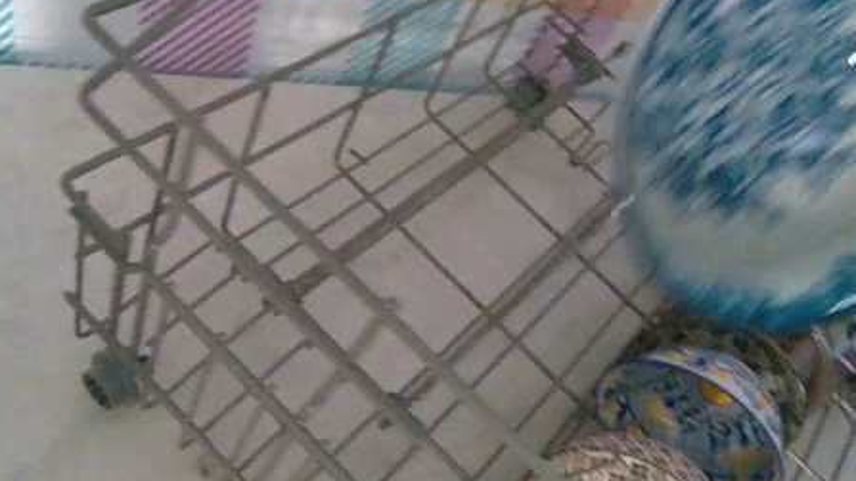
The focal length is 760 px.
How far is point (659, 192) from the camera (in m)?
0.234
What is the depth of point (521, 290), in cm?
58.0
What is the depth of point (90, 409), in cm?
42.9
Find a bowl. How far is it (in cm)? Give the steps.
Pixel: (698, 401)
Edge pixels: (681, 449), (740, 362)
Span in the image = √((740 − 681)² + (449 − 362)²) = 105 px
True span ≈ 6.1 cm
Distance from the camera = focal length × true span ÷ span in the image = 760 × 6.1 ÷ 105 = 44.2 cm
